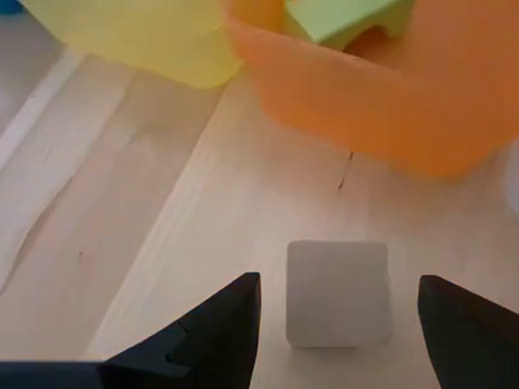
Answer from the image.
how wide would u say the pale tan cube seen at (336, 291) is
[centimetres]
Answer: Probably around 3.0 cm.
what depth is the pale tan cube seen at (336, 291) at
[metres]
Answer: Roughly 0.114 m.
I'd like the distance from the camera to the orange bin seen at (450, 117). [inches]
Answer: Depth: 5.5 in.
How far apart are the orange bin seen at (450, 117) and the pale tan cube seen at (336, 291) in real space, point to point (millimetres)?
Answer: That's roughly 75 mm.
